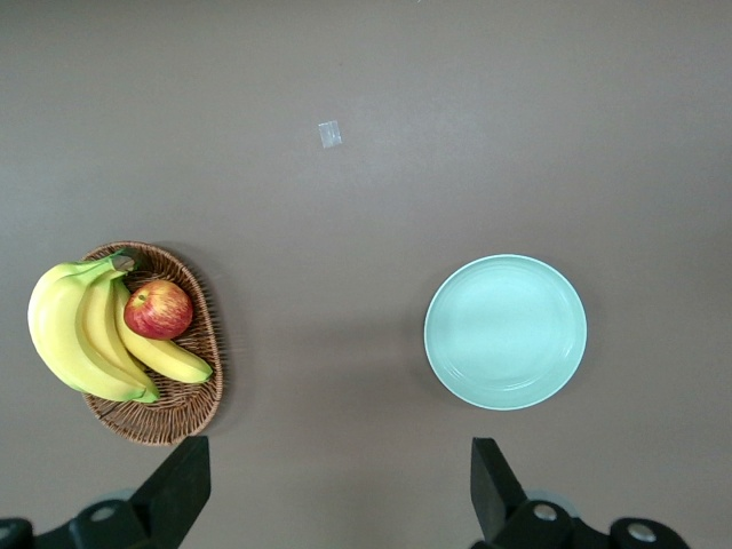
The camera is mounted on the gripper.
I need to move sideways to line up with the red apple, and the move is 24.2 cm left.
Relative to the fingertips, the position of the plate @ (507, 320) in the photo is higher.
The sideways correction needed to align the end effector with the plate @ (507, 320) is 18.4 cm right.
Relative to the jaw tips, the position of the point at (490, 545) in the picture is lower.
